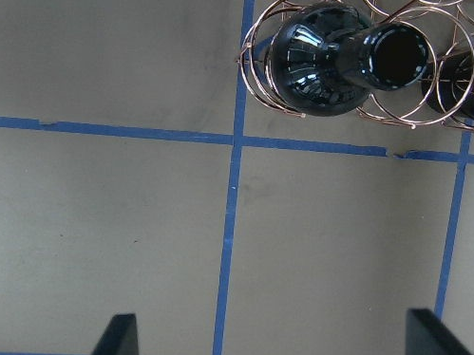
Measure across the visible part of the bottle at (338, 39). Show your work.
Actual size ≈ 6.6 cm
Opposite edges: (322, 2), (364, 100)
Size in the image = sqrt((364 - 322)^2 + (100 - 2)^2) = 107 px
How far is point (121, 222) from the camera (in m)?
0.438
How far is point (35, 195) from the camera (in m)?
0.427
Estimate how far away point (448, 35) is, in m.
0.437
